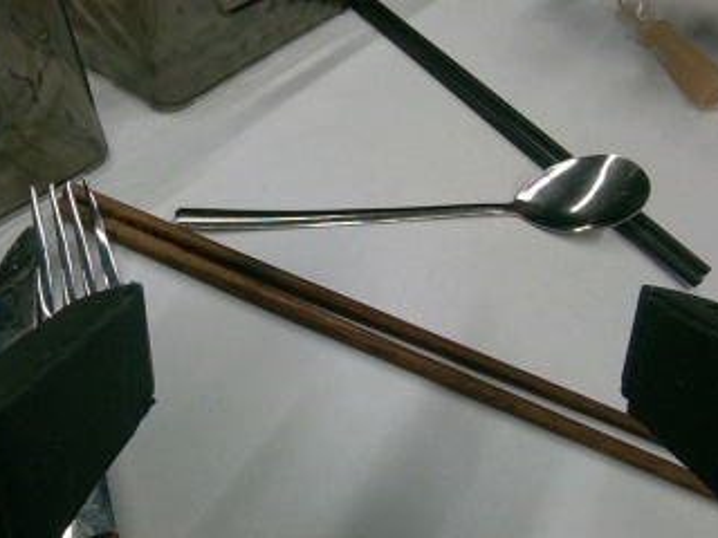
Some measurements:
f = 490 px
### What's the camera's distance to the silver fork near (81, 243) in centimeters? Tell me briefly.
It's about 15.9 centimeters away.

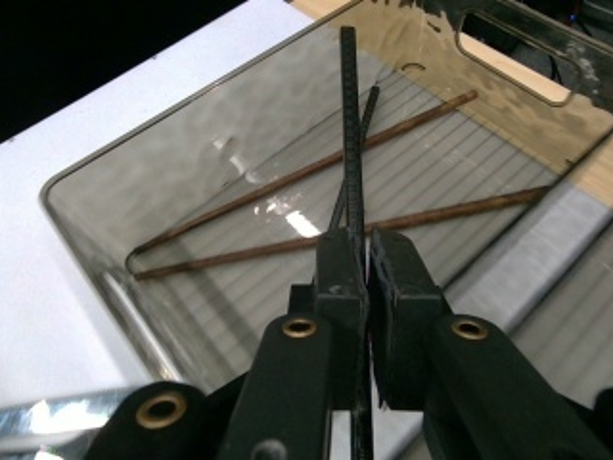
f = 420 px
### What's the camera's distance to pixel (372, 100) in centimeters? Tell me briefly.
It's about 29.2 centimeters away.

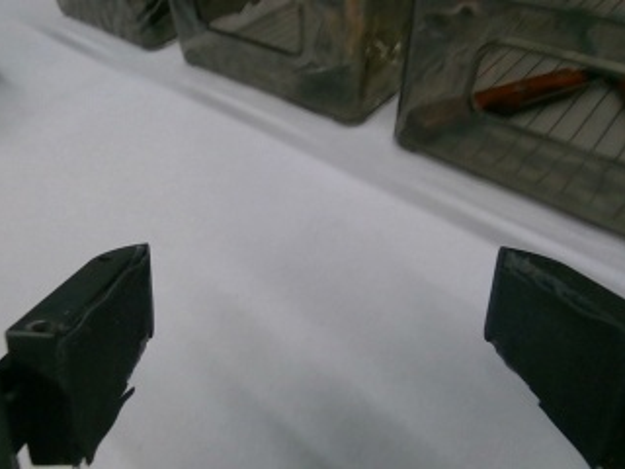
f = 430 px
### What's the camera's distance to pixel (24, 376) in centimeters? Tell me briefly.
It's about 5.8 centimeters away.

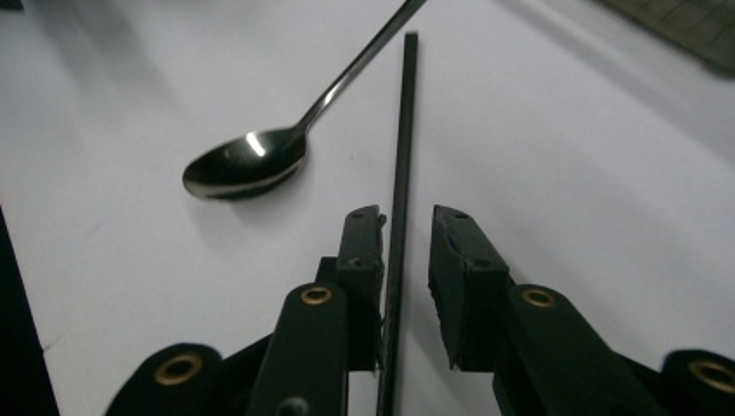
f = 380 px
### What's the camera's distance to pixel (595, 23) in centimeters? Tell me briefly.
It's about 16.6 centimeters away.

